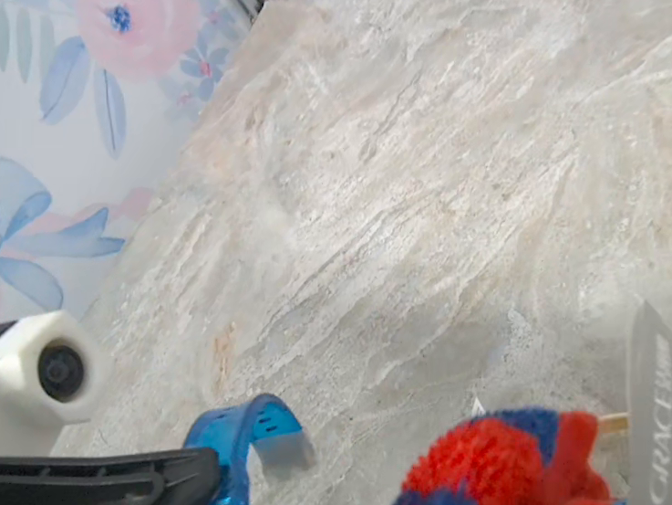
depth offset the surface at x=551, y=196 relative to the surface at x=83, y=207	-13 inches
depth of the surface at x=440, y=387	15 inches
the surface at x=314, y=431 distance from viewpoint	16 inches
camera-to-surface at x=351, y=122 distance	23 inches
